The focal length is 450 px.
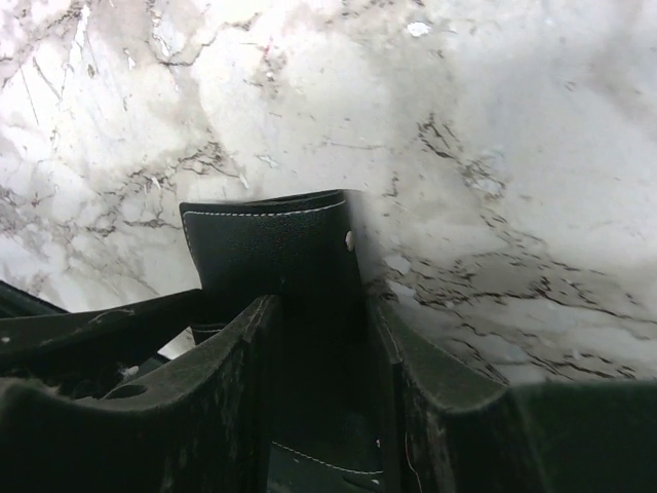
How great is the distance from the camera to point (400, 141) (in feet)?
0.42

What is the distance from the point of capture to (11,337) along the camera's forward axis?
0.13 metres

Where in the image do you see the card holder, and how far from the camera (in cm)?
[262, 247], 15.4 cm

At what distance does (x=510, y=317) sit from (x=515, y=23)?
0.251 ft

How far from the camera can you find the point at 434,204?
12.8 cm

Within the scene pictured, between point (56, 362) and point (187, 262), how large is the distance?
0.07m

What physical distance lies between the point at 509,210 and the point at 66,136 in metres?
0.22

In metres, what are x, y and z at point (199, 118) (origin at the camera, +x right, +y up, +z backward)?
(-0.049, 0.049, -0.171)

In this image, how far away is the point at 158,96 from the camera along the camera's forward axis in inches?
7.09

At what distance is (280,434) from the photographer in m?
0.19

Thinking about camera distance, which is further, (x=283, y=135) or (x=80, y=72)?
(x=80, y=72)

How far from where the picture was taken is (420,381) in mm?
76

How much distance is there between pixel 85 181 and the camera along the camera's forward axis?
23.4 centimetres

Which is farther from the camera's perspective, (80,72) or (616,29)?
(80,72)

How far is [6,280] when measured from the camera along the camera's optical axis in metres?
0.35

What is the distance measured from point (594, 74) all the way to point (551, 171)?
2.3 cm

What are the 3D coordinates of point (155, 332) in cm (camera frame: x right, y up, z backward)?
(-6.4, -3.2, -16.6)

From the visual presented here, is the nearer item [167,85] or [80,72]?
[167,85]
